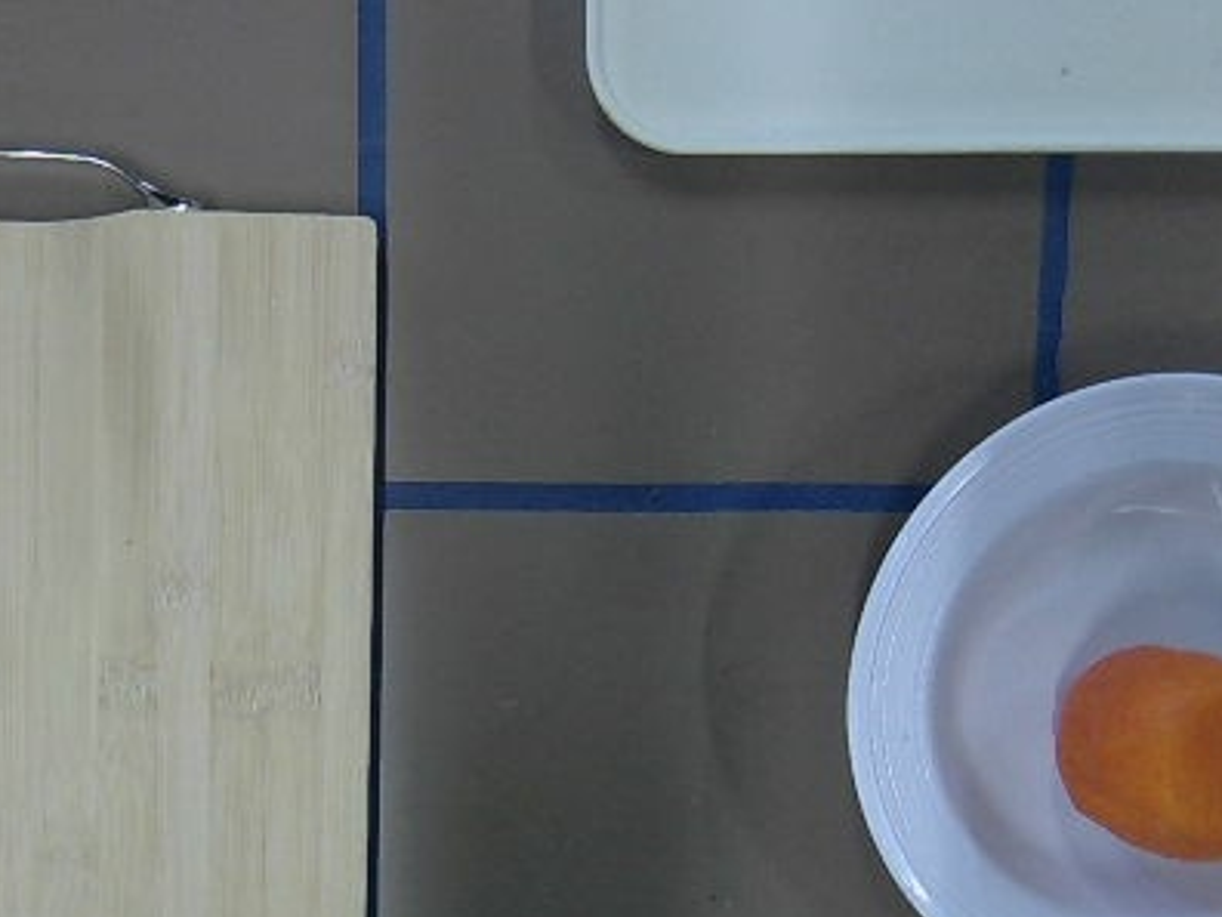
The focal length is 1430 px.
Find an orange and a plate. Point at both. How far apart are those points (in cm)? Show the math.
Orange: at (1183, 754), depth ≈ 45.5 cm
Plate: at (1192, 510), depth ≈ 50.1 cm
Gap in the image plane ≈ 8.5 cm
Depth gap = 50.1 - 45.5 = 4.6 cm
Straight-line distance = sqrt(gap in the image plane^2 + depth gap^2) = sqrt(8.5^2 + 4.6^2) = 9.7 cm
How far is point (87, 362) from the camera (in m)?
0.490
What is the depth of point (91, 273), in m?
0.487
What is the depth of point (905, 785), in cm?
49.2
